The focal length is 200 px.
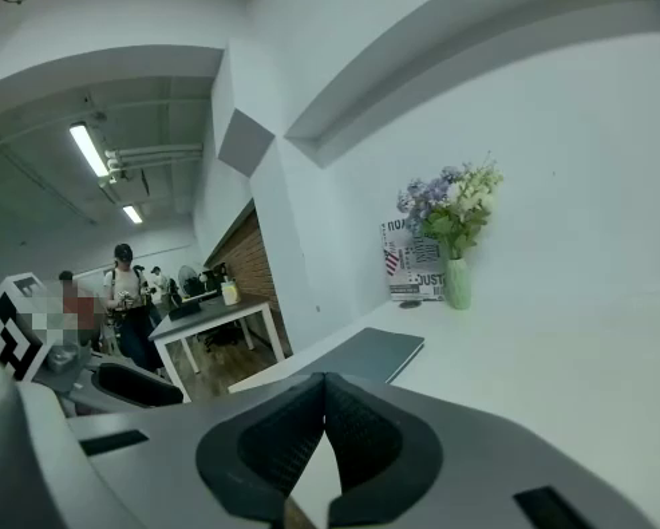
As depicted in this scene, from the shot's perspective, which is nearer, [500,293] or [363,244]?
[500,293]

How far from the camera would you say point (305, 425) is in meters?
0.08

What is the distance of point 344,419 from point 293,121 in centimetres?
88.6

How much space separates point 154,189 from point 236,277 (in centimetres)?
305.9

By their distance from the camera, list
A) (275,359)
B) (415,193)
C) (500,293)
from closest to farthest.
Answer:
(415,193)
(500,293)
(275,359)

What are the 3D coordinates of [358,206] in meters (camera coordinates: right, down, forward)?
(0.109, -0.223, 0.762)

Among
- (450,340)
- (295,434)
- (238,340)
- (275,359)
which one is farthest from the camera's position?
(238,340)

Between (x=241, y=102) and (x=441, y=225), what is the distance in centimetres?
88.5

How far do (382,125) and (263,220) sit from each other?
0.73m

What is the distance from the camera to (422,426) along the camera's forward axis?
0.163 feet

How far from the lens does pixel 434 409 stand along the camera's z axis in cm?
6.0

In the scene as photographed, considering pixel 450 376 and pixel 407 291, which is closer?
pixel 450 376

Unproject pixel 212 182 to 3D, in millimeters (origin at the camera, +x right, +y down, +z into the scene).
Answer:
(-1441, -1022, 2181)

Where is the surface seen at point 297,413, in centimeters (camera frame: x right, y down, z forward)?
(-1.4, 6.4, 7.4)

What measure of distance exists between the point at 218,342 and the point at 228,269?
3.710 feet

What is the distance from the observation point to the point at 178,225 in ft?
14.50

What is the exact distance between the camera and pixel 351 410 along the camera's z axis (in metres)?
0.07

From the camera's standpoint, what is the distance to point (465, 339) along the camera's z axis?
0.33 metres

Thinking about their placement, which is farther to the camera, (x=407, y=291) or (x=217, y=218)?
(x=217, y=218)

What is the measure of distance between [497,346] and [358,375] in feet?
0.80

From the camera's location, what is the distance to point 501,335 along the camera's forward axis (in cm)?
29.3

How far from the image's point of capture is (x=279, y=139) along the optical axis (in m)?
0.76

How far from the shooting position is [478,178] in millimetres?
345
